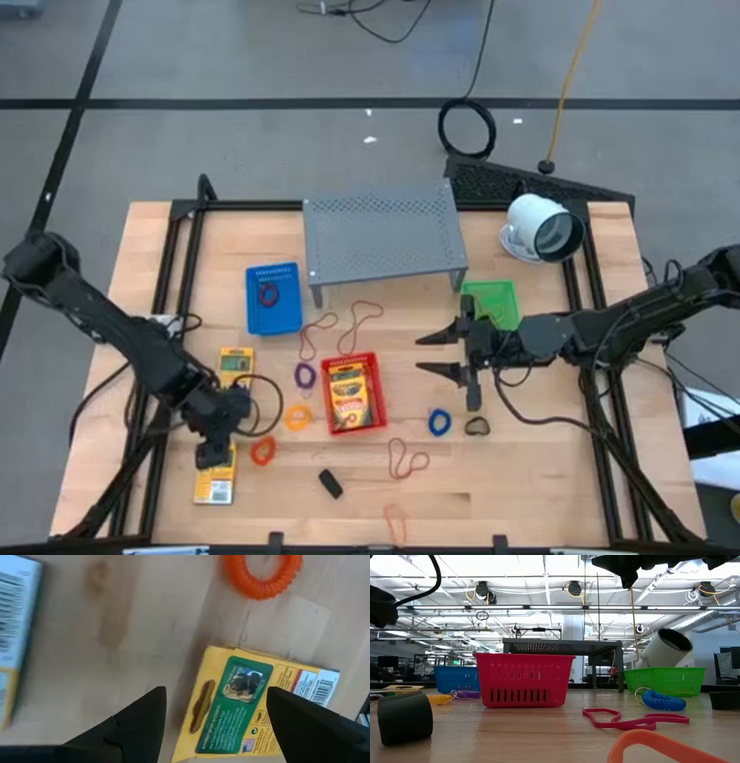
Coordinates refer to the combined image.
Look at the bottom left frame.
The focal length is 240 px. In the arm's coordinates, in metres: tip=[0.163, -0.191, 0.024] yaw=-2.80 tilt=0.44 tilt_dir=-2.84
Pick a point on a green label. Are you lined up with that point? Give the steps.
Green label: at (241, 712)
Where the gripper would land: (202, 679)
Offset right in the image ≈ 0.027 m
Offset up in the image ≈ -0.029 m
Image right, in the arm's axes = (cos(yaw), sin(yaw)) = (cos(-2.80), sin(-2.80)) = (-0.942, -0.335)
Image up, in the arm's axes = (-sin(yaw), cos(yaw)) = (0.335, -0.942)
Move = offset right · image right + offset up · image up = 0.027 · (-0.942, -0.335) + (-0.029) · (0.335, -0.942) = (-0.035, 0.018) m
Target = tip + move = (0.163, -0.191) + (-0.035, 0.018) = (0.128, -0.173) m
Distance to move = √((-0.035)² + 0.018²) = 0.039 m
Lined up (within 0.02 m)? 0.039 ≥ 0.02, so no
